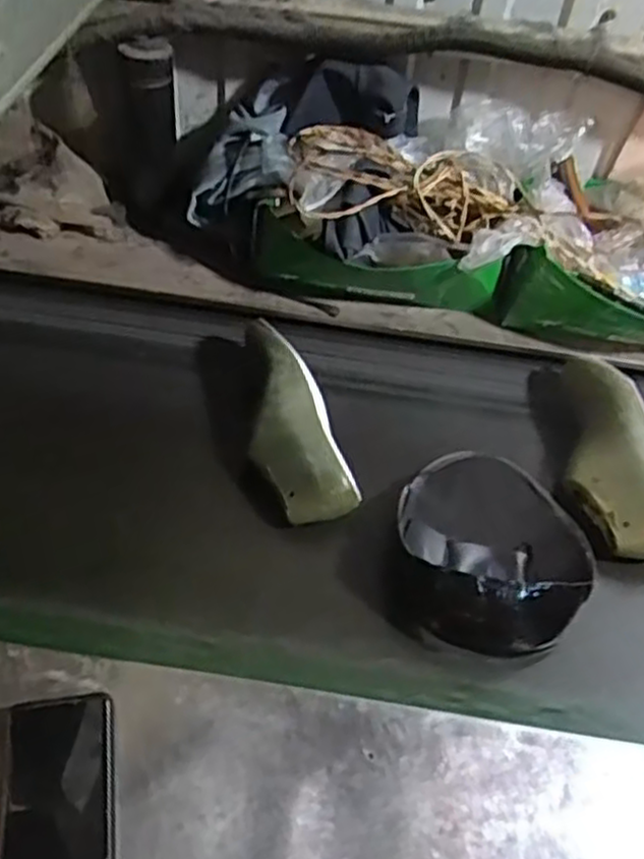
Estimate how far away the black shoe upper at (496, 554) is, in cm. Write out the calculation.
Edges: (496, 456), (496, 655)
Real span ≈ 19.6 cm
Apparent span = 655 - 456 = 199 px
Focal length ≈ 770 px
Depth = focal length * real span / apparent span = 770 * 19.6 / 199 = 75.8 cm
